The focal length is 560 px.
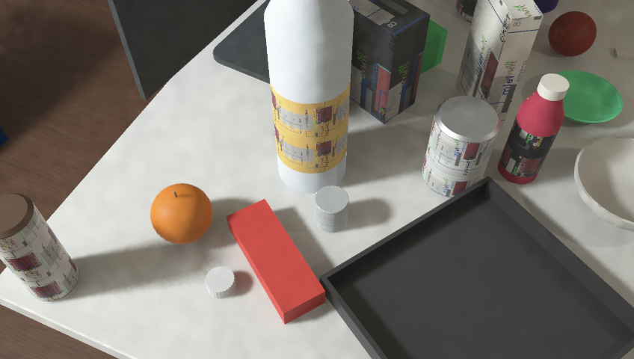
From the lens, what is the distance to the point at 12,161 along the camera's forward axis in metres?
1.718

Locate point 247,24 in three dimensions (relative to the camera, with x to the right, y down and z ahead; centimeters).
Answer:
(-11.3, -25.1, 90.1)

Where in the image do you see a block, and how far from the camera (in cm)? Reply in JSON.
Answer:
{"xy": [276, 261], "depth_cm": 60.9}

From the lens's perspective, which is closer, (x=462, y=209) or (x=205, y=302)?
(x=205, y=302)

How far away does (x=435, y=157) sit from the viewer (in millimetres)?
657

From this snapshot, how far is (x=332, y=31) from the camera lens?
519 millimetres

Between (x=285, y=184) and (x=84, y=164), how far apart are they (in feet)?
3.949

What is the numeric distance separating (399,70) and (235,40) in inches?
11.70

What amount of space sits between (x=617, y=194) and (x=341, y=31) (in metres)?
0.420

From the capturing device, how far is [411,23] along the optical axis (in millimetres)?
671

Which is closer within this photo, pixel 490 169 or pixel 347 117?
pixel 347 117

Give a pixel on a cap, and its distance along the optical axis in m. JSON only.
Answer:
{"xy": [220, 282], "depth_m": 0.606}

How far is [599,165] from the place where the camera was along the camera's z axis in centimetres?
70.8

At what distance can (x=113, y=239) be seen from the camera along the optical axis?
2.164 feet

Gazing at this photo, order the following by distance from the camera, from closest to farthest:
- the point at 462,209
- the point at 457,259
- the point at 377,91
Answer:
1. the point at 457,259
2. the point at 462,209
3. the point at 377,91

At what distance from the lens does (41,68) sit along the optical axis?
1.988m

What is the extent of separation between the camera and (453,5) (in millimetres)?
947

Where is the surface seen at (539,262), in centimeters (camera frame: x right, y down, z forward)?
(25.3, 9.4, 63.4)

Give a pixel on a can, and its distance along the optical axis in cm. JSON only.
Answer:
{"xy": [460, 144], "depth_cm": 61.6}

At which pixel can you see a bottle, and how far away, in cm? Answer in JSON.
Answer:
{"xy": [534, 131], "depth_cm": 63.5}

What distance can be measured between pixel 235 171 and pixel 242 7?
216mm
